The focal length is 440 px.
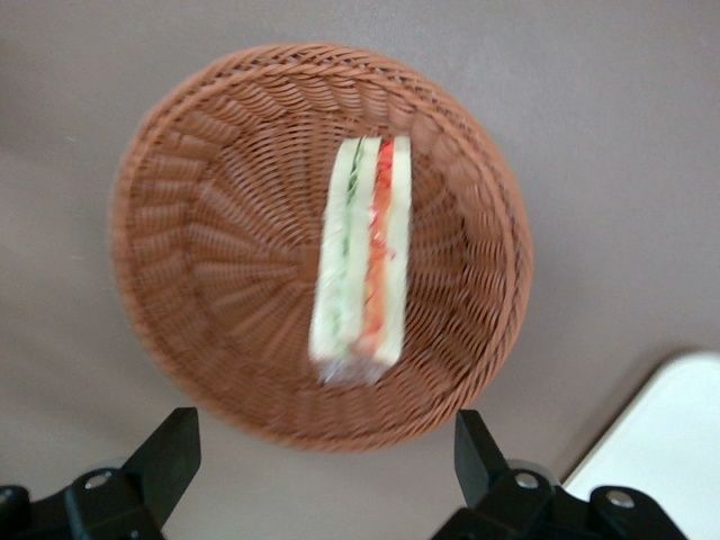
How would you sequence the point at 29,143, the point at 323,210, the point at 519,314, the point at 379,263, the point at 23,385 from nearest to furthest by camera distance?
1. the point at 379,263
2. the point at 519,314
3. the point at 323,210
4. the point at 29,143
5. the point at 23,385

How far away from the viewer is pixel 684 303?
331 millimetres

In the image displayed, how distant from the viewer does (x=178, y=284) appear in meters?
0.349

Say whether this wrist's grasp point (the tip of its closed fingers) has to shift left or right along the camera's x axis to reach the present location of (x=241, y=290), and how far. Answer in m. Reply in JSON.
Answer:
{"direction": "left", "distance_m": 0.086}

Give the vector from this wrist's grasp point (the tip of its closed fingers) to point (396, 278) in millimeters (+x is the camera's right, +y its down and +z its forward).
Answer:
(31, -51, 82)

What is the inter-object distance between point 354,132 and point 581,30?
6.32 inches

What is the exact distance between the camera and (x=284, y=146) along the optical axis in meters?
0.313

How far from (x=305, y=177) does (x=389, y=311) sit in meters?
0.133

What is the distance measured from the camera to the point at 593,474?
38.4 centimetres

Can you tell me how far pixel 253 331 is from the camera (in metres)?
0.364

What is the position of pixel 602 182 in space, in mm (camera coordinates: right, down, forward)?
(171, -66, 310)

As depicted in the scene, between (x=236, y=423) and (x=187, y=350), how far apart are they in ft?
0.232

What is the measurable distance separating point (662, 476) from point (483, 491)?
14.47 inches

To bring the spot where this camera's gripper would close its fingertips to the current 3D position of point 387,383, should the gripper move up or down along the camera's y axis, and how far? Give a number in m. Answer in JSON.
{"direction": "down", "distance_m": 0.036}

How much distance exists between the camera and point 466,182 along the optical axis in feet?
0.939

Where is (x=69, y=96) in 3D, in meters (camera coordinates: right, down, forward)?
(-0.224, -0.137, 0.330)

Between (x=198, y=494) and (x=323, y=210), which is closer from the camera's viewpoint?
(x=323, y=210)

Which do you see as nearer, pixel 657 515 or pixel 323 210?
pixel 657 515

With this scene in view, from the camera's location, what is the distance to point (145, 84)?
0.322 metres

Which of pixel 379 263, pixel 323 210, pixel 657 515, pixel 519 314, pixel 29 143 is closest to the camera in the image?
pixel 657 515

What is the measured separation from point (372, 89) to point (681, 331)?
0.297m

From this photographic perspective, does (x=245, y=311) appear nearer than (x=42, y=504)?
No

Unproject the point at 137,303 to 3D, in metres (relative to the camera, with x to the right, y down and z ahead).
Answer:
(-0.168, 0.020, 0.324)

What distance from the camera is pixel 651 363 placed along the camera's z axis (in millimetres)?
349

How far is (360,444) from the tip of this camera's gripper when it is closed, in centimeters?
19.3

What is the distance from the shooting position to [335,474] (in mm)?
417

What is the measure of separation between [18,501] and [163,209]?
0.258 m
